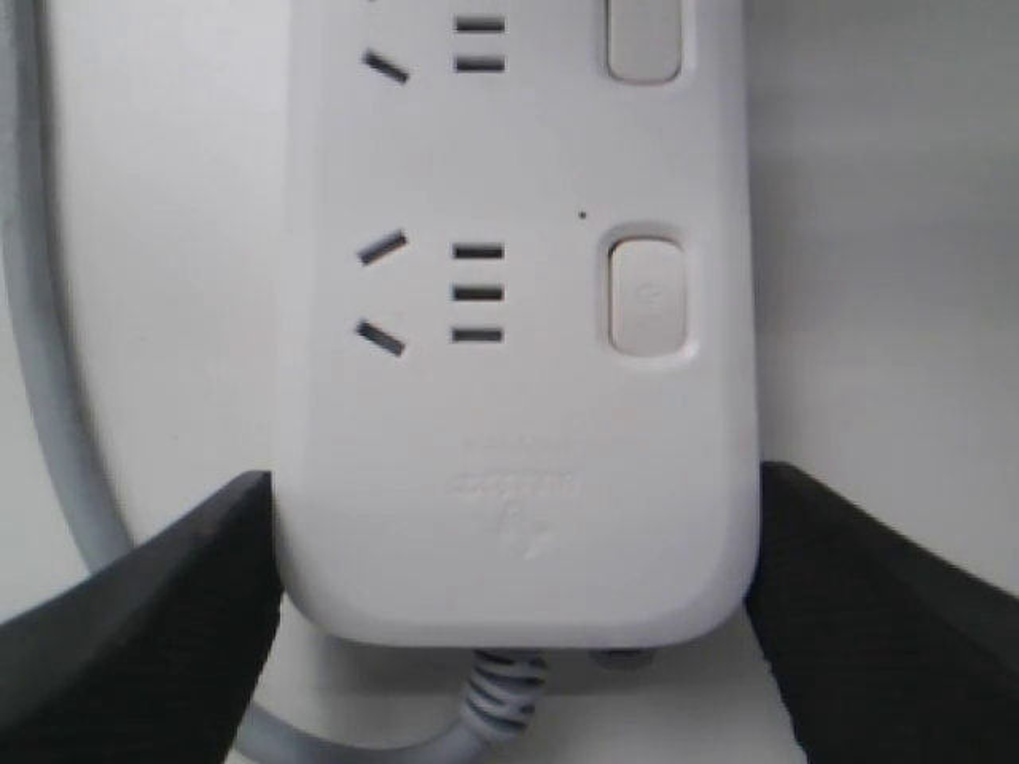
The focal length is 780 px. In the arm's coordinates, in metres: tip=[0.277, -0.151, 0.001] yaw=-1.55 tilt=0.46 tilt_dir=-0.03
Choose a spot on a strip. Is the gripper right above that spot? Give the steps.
Strip: pixel (510, 479)
Going straight down, the gripper lands at: (517, 555)
Error right in the picture ≈ -0.002 m
Error up in the picture ≈ 0.012 m
Picture right, in the arm's axes = (cos(yaw), sin(yaw)) = (cos(-1.55), sin(-1.55)) = (0.021, -1.000)
Picture up, in the arm's axes = (-sin(yaw), cos(yaw)) = (1.000, 0.021)
Move = error right × picture right + error up × picture up = -0.002 × (0.021, -1.000) + 0.012 × (1.000, 0.021) = (0.012, 0.002) m
Goal = tip + move = (0.277, -0.151) + (0.012, 0.002) = (0.289, -0.149) m
Length of the move = √(0.012² + 0.002²) = 0.012 m
Lined up (within 0.02 m)? 0.012 < 0.02, so yes
